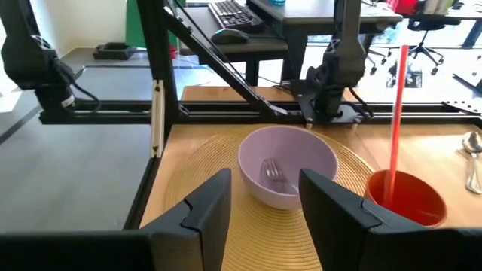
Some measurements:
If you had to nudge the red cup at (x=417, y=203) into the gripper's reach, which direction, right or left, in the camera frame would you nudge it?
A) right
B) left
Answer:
B
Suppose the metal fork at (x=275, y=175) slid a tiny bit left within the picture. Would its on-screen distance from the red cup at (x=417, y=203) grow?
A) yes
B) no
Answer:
A
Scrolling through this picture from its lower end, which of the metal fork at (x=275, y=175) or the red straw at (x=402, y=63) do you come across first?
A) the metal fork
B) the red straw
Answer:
A
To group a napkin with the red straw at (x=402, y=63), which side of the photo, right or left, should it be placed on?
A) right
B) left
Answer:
A
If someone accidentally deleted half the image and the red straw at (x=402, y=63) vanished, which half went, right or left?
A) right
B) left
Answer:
A
